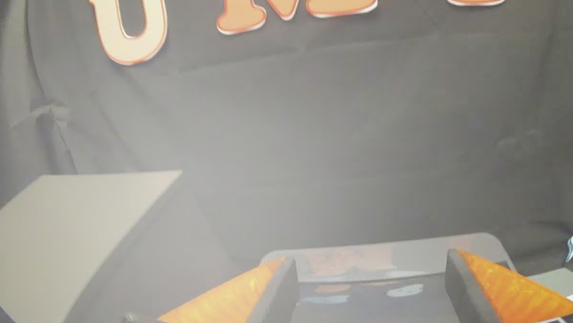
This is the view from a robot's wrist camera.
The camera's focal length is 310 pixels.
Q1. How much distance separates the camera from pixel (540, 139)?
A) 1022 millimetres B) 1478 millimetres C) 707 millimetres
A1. C)

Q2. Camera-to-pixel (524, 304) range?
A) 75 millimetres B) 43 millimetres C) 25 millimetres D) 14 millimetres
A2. A)

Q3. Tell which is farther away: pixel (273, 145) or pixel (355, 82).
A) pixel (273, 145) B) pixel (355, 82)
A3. A)

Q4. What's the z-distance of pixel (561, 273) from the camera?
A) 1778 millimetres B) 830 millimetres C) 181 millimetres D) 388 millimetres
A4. B)

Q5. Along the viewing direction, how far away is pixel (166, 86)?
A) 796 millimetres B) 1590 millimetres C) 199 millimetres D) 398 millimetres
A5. A)

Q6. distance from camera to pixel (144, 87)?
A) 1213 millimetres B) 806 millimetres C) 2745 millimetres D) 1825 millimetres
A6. B)

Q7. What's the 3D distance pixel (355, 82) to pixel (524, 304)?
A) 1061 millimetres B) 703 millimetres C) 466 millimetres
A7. B)

